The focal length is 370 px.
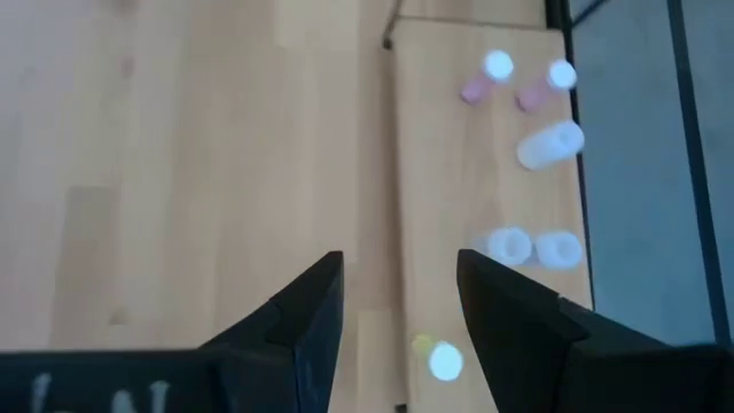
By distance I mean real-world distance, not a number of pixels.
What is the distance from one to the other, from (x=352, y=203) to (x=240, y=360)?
1.180 ft

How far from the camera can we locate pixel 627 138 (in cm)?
148.8

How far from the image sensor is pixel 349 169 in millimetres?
402

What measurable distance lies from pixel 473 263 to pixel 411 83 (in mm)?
318

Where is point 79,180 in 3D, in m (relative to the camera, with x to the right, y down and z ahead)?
(-0.277, -0.022, 0.358)

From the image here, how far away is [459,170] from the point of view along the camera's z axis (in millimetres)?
373

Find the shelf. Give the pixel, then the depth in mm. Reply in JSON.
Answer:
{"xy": [460, 172], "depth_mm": 373}

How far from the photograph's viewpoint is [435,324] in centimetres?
34.5

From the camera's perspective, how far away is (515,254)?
0.304m

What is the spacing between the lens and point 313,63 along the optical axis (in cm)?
41.3

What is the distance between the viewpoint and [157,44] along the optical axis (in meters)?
0.389

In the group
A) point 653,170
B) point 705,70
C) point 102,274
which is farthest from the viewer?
point 705,70

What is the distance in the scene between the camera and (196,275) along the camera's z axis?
363 mm

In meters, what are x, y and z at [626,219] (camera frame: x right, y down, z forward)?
(1.032, 0.066, 1.431)

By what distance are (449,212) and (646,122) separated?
162.1cm

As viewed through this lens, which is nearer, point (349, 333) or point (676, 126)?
point (349, 333)

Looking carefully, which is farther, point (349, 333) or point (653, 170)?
point (653, 170)

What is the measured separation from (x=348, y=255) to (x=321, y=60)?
21.9 cm
